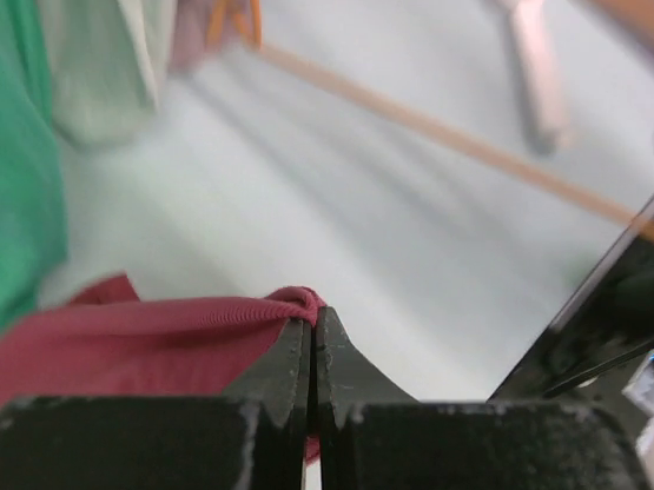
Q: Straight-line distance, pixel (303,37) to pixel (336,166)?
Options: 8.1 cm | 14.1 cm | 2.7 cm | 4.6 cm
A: 14.1 cm
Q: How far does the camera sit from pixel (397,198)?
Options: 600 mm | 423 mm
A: 423 mm
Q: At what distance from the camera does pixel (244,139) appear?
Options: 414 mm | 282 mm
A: 414 mm
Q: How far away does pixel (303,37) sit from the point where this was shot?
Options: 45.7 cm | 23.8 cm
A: 45.7 cm
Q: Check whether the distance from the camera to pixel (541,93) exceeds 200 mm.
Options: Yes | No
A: Yes
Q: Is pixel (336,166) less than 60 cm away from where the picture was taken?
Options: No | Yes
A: Yes
